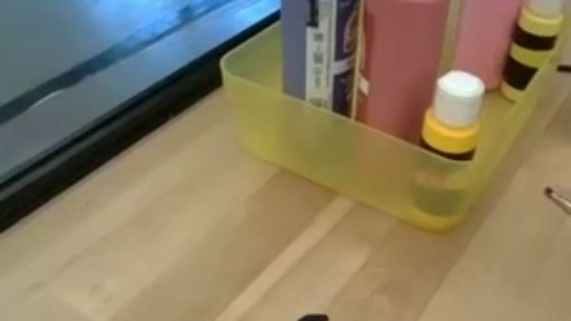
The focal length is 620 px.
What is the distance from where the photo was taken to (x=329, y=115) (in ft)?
1.234

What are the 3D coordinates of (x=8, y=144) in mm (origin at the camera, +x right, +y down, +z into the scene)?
(-733, -35, 1836)

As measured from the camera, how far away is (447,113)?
1.135 feet

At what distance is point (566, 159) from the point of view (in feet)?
1.475

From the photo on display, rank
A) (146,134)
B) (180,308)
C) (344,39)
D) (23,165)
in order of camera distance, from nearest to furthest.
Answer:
(180,308)
(344,39)
(23,165)
(146,134)

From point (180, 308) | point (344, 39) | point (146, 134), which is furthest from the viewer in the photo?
point (146, 134)

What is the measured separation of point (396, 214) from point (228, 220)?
108 mm

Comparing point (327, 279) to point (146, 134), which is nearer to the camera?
point (327, 279)

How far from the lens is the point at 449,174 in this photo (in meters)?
0.352

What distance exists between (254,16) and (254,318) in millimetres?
2166

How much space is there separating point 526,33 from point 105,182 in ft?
1.069

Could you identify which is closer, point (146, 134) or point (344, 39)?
point (344, 39)

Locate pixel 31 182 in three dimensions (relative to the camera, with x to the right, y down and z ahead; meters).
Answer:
(-0.153, 0.015, 0.412)

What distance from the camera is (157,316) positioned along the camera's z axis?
348 mm

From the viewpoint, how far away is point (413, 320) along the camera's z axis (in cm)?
33.8

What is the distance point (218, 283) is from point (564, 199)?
24.4 cm

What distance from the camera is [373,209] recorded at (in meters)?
0.409

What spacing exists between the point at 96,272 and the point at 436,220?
205 millimetres

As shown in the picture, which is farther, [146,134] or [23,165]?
[146,134]

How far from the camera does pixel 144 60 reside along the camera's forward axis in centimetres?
218.0

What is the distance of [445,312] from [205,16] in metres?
2.197

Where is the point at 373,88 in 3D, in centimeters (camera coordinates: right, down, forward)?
(5.5, -4.4, 38.4)

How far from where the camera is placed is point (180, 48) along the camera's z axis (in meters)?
2.238
